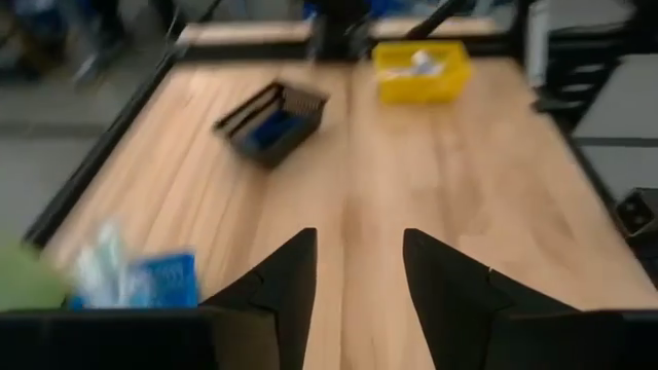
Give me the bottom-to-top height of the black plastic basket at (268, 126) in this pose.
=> roughly 5.1 cm
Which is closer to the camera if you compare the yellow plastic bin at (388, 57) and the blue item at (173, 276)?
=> the blue item
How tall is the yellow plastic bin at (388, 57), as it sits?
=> roughly 5.2 cm
